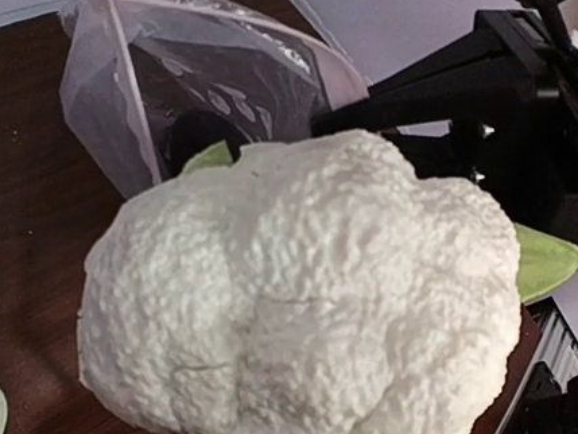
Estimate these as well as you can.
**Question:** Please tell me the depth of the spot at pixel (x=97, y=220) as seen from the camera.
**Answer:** 368 millimeters

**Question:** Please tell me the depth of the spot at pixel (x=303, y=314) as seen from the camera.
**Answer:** 74 millimeters

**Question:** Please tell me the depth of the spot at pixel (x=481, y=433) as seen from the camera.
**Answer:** 461 millimeters

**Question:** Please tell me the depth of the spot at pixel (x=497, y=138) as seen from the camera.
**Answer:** 142 millimeters

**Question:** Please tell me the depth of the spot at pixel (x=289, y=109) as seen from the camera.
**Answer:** 163 millimeters

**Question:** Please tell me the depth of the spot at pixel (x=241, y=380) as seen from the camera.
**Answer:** 74 millimeters

